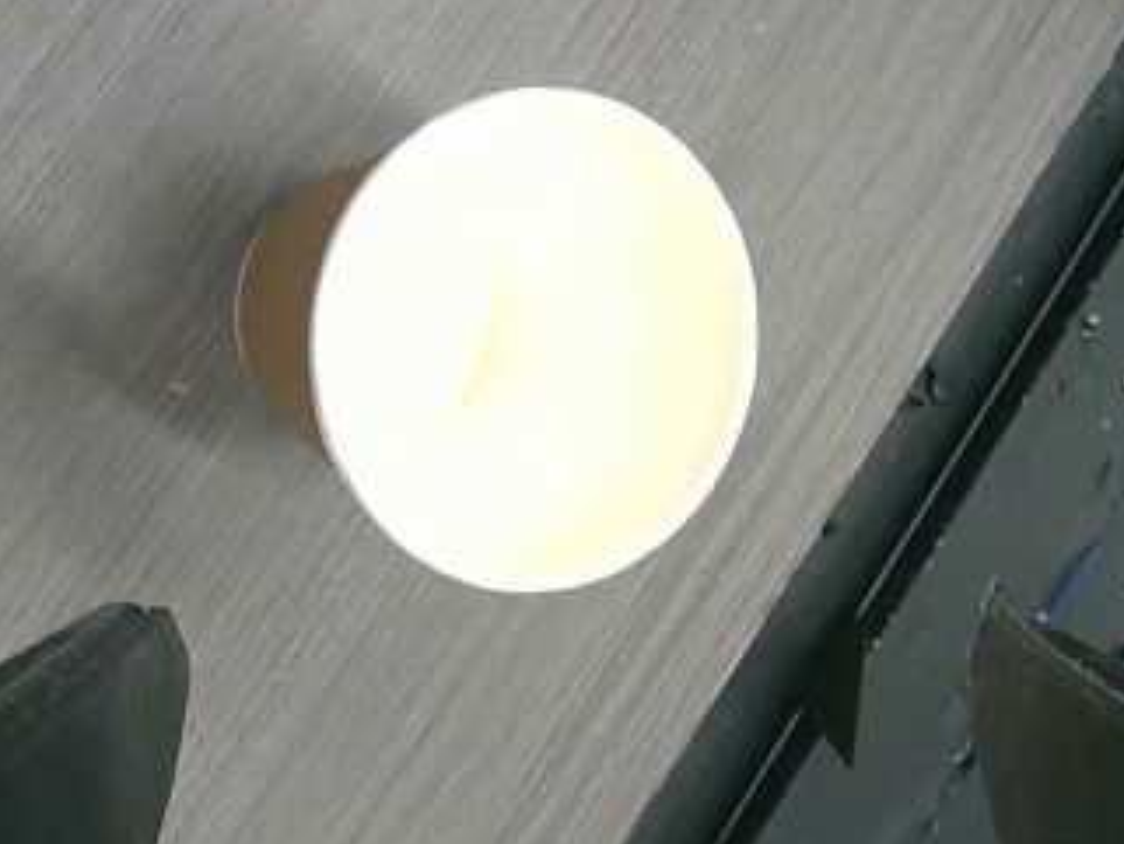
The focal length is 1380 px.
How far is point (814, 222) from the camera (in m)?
0.381
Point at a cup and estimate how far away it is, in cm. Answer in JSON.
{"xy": [505, 313], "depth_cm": 33.2}
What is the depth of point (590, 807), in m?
0.375
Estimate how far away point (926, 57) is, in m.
0.392
